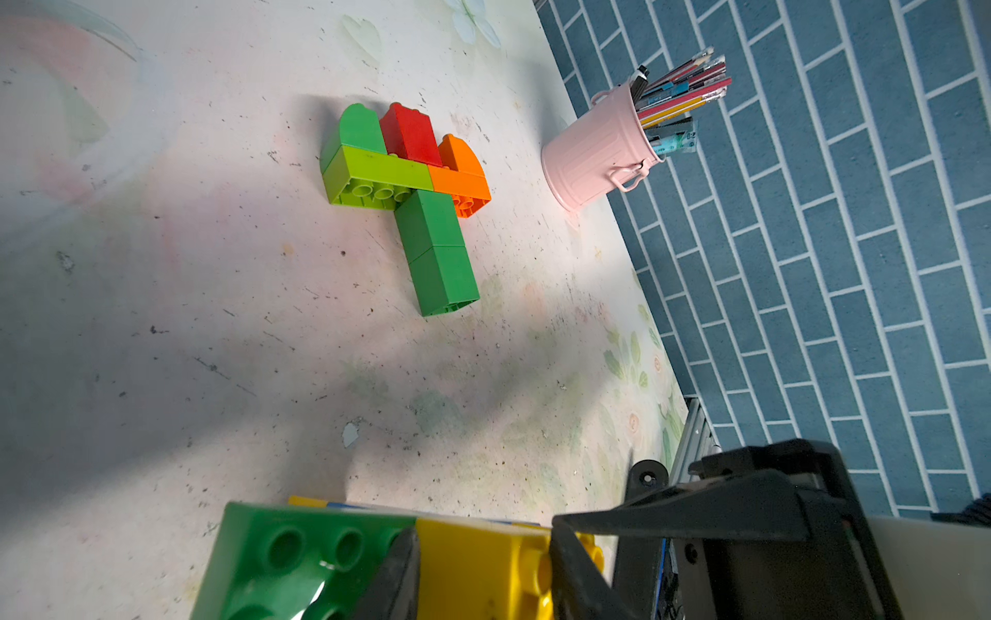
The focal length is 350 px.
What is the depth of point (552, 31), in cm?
61.0
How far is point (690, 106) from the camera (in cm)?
38.7
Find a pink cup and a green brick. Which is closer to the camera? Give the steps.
Pink cup: pixel (600, 153), depth ≈ 40.0 cm
Green brick: pixel (442, 274), depth ≈ 24.0 cm
Compare the depths: 24.0 < 40.0
Closer: green brick
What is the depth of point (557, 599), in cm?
8.2
